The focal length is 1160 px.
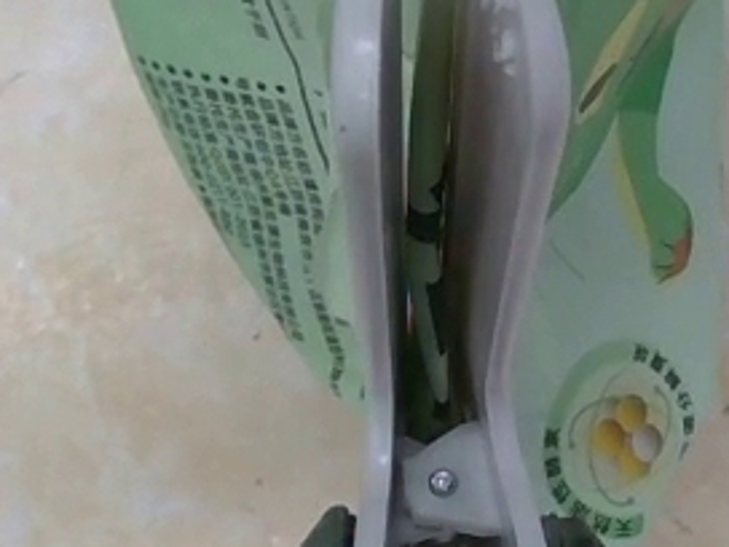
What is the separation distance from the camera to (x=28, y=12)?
0.329 m

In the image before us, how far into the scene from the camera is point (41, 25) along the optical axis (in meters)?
0.329

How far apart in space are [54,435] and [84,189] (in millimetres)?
68

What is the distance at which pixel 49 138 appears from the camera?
1.079 ft

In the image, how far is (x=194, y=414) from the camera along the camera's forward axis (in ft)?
1.078

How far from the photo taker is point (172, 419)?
0.328 m

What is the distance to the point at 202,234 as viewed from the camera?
1.076 ft

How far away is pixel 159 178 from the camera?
32.8cm

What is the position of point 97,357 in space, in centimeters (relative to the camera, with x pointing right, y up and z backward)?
(-7.2, -2.4, -32.9)

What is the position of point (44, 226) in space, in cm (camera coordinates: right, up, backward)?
(-8.6, 1.2, -32.9)

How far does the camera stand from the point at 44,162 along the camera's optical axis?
0.329 metres

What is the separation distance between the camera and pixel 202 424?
12.93 inches

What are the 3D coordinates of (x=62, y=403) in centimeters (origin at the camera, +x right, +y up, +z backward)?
(-8.2, -3.6, -32.9)
